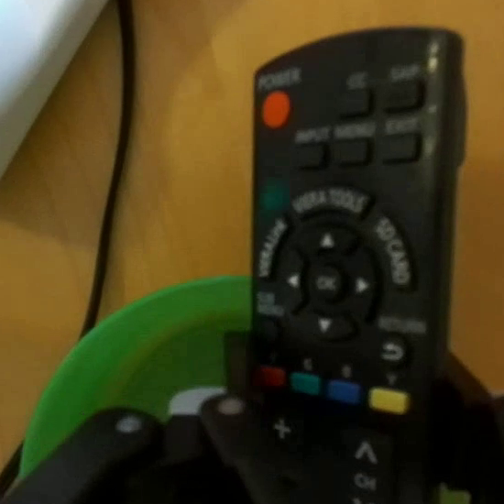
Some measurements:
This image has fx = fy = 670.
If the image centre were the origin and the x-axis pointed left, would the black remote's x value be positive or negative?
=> Negative.
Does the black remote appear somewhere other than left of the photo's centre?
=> Yes.
